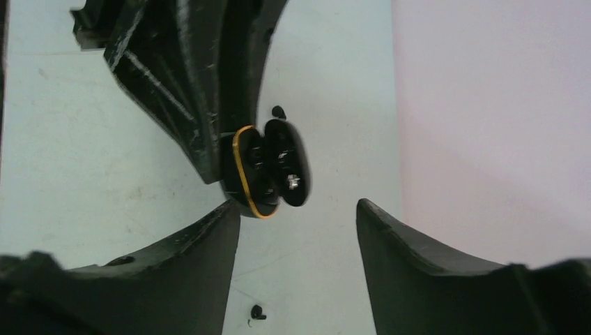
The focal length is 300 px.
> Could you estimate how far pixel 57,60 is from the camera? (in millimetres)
Maybe 277 millimetres.
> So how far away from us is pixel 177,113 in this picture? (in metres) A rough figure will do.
Depth: 0.16 metres.
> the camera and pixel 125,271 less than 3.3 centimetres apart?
no
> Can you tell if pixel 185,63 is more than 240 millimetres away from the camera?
no
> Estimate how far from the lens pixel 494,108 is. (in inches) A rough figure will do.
Somewhere near 24 inches.
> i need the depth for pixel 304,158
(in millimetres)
174 millimetres.
